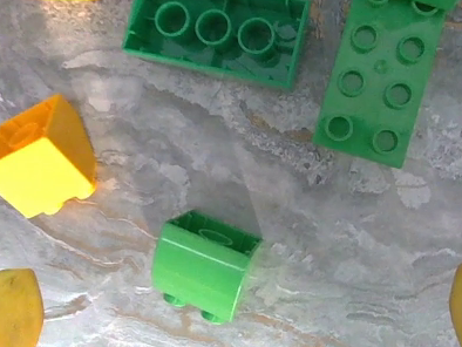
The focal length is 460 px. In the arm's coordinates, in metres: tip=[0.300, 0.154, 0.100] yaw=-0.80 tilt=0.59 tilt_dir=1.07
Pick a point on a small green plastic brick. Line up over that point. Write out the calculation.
Small green plastic brick: pixel (205, 265)
Going straight down, the gripper lands at: (289, 233)
Offset right in the picture ~ -0.025 m
Offset up in the picture ~ -0.007 m
Picture right, in the arm's axes = (cos(yaw), sin(yaw)) = (cos(-0.80), sin(-0.80)) = (0.697, -0.717)
Picture up, in the arm's axes = (-sin(yaw), cos(yaw)) = (0.717, 0.697)
Move = offset right * picture right + offset up * picture up = -0.025 * (0.697, -0.717) + (-0.007) * (0.717, 0.697) = (-0.022, 0.013) m
Goal = tip + move = (0.300, 0.154) + (-0.022, 0.013) = (0.278, 0.167) m
Length of the move = sqrt((-0.022)**2 + 0.013**2) = 0.026 m
Lined up before the move (within 0.02 m)? 0.026 >= 0.02, so no
